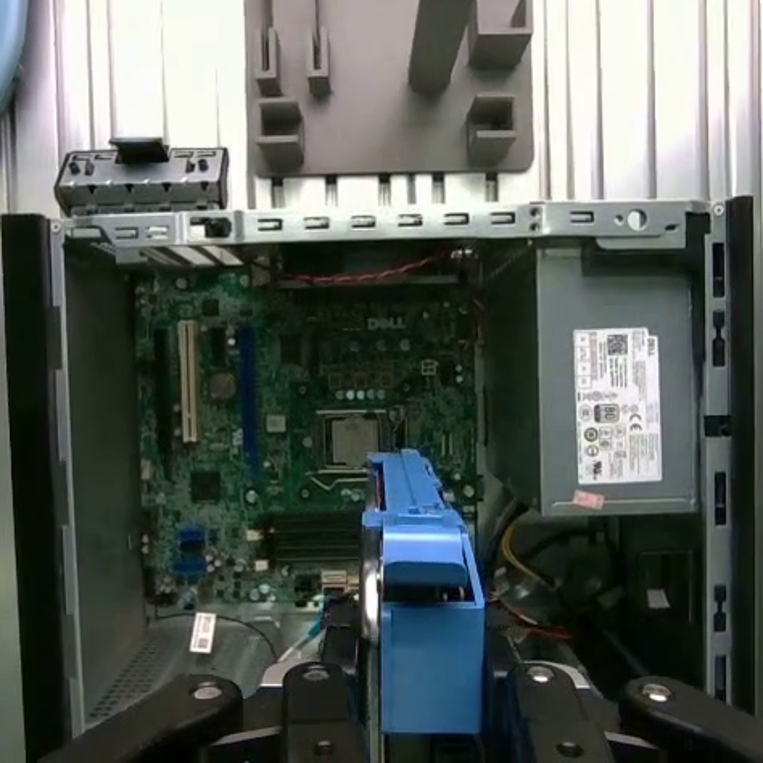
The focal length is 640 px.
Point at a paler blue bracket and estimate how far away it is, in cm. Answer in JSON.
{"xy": [430, 598], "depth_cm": 13.0}
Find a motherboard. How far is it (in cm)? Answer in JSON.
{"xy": [272, 385], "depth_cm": 45.9}
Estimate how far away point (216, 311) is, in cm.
45.5
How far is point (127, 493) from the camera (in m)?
0.441
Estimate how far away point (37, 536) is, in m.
0.304
